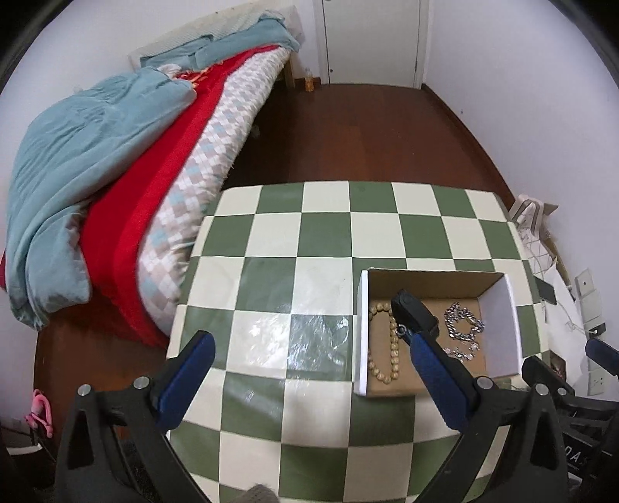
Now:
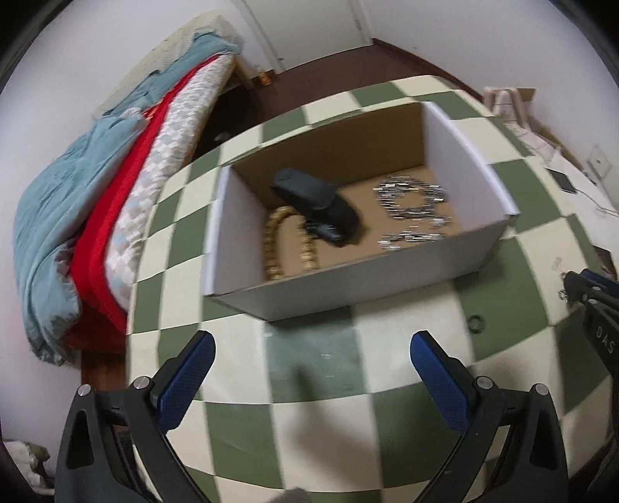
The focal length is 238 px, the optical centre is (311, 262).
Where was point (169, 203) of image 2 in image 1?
[231, 224]
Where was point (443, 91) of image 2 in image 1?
[501, 221]
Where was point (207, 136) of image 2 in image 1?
hidden
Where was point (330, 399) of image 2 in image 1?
[389, 445]
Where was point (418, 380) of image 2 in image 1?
[439, 437]
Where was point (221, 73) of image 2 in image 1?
[277, 68]
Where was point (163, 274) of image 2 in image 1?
[227, 312]
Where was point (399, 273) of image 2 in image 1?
hidden
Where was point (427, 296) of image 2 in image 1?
hidden
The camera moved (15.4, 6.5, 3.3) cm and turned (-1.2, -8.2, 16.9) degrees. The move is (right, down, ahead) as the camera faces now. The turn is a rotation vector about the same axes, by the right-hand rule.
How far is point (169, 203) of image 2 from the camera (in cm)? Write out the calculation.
Match in image 1: (231, 224)
Lens distortion: too large to triangulate
Depth ~ 33.9 cm
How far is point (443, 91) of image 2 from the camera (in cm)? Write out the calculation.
Match in image 1: (501, 221)
Lens distortion: too large to triangulate
Depth ~ 23.6 cm
